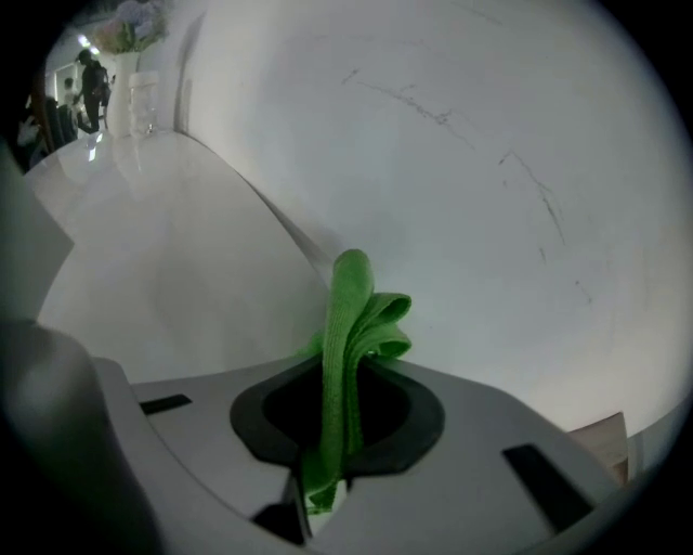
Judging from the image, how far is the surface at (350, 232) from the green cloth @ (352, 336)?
10.2 cm.
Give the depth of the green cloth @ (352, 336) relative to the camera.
9.5 cm.
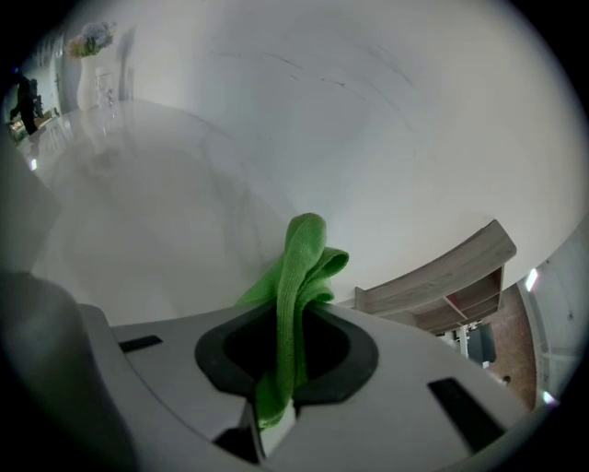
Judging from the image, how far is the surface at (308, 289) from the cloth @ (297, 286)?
1.2 cm.
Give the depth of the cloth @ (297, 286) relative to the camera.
9.3 cm.
